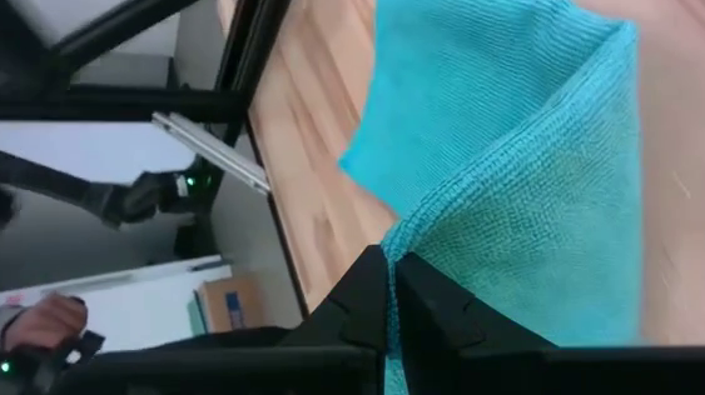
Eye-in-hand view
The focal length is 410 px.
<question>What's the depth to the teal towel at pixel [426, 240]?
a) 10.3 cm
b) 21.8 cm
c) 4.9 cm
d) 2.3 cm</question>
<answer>a</answer>
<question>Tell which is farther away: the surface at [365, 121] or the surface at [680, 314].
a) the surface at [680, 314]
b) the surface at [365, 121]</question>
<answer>b</answer>
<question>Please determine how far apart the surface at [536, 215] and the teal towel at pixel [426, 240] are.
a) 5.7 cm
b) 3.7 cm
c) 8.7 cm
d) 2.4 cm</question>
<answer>b</answer>
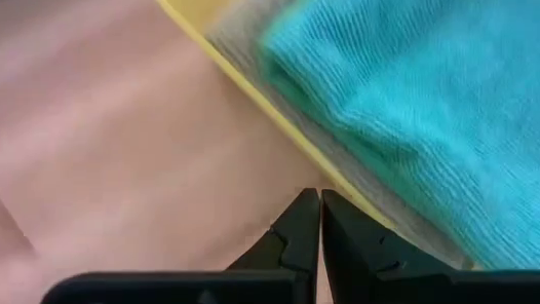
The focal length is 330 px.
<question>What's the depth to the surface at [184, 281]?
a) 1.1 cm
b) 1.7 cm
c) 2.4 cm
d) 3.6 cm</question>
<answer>d</answer>
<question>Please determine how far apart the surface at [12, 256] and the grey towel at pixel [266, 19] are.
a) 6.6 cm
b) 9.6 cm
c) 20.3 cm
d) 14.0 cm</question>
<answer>d</answer>
